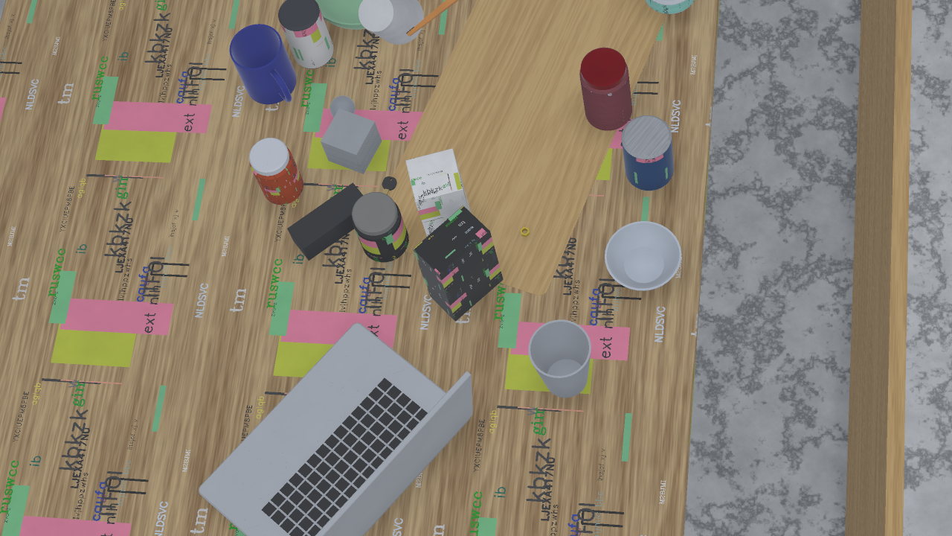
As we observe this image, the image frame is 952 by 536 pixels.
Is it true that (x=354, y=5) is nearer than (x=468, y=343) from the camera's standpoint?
No

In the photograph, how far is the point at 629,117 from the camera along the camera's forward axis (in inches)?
114.19

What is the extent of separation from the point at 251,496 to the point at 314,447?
0.115m

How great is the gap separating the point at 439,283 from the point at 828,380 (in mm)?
986

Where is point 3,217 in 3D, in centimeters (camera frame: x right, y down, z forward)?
(-75.1, -8.1, 298.1)

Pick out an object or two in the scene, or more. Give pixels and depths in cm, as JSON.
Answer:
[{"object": "jar", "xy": [605, 88], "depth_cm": 279.2}, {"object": "can", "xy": [648, 152], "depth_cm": 275.8}]

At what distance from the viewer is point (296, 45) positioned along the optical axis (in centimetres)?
296.1

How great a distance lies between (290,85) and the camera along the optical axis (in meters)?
2.995

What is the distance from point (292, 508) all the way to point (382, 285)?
372 millimetres

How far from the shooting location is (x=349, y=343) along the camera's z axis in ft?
9.179

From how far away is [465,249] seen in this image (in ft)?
8.741

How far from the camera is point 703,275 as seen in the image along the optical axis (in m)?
3.498

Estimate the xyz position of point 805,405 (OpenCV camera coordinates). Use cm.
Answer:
(59.2, 24.6, 336.6)

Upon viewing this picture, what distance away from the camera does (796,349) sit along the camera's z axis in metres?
3.413

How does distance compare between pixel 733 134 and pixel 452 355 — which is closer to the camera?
pixel 452 355

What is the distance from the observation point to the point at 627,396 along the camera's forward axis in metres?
2.720

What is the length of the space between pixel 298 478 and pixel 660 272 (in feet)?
2.009

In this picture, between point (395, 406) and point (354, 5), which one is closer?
point (395, 406)
